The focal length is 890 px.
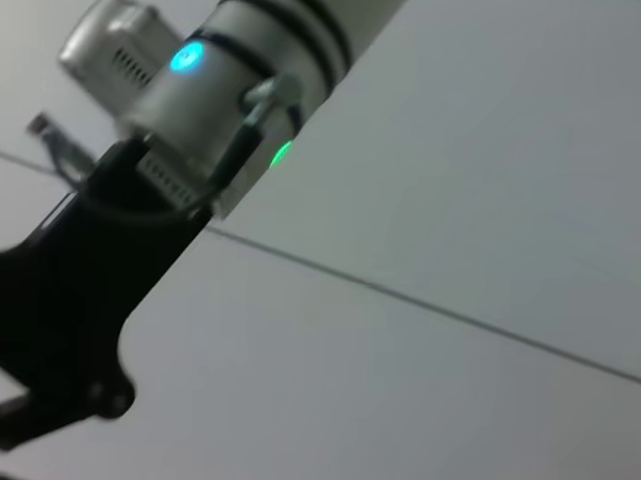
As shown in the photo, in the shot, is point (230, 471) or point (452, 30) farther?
point (452, 30)

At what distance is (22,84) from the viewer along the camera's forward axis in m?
0.740

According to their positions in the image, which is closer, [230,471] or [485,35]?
[230,471]

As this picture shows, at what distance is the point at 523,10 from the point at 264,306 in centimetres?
34.1

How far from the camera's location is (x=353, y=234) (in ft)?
2.047

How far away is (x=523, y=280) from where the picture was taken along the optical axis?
592mm

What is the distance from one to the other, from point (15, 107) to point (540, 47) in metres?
0.423

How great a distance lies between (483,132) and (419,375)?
0.208m

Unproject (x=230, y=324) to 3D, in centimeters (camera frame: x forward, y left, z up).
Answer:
(58.7, 6.0, -5.6)

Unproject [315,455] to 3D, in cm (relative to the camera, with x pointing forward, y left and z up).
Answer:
(52.9, 0.3, -12.9)

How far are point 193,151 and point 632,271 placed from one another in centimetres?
35.5

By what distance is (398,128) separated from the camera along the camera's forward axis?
0.680 meters

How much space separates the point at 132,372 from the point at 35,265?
9.93 inches

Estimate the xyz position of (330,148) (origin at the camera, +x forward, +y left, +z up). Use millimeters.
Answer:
(673, -7, 69)

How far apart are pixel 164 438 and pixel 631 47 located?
0.460m

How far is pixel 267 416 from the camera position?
54.6cm

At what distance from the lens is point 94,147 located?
69.0cm

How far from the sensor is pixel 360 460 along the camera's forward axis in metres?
0.525

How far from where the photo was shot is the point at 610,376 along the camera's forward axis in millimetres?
548

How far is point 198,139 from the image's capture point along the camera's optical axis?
343mm
